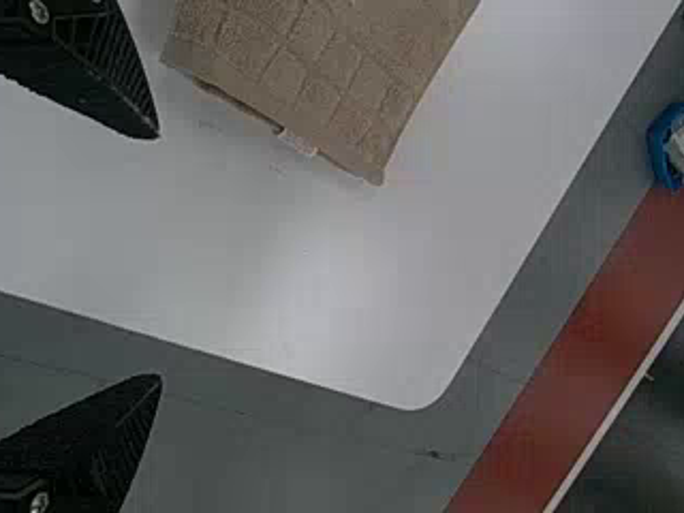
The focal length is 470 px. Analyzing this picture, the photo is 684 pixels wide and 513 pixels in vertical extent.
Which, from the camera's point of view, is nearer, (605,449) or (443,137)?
(443,137)

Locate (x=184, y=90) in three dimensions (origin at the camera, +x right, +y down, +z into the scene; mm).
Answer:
(-91, -96, 268)

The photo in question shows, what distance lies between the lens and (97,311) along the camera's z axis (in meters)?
0.289

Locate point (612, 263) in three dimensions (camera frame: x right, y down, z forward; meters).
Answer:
(1.173, 0.032, 1.994)

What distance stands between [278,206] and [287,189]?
0.013 meters

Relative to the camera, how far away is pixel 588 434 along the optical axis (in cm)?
245.3

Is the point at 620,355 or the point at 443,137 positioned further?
the point at 620,355

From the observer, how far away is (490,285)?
442 mm

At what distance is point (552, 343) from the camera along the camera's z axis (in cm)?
198.6

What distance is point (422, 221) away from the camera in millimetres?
378

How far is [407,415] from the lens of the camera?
5.574ft

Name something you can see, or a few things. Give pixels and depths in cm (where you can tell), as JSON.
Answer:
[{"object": "white desk", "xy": [206, 234], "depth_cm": 30.3}, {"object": "brown towel", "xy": [323, 73]}, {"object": "blue container", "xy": [663, 161], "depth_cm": 180.4}, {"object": "red strip", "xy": [578, 343], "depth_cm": 208.5}]

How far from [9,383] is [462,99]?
1.148 metres

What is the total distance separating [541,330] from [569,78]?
5.605ft

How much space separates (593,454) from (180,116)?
2.951m

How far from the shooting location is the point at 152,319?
1.006 ft

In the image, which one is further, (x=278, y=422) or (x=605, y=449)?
(x=605, y=449)

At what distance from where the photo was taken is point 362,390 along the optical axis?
41.4 centimetres
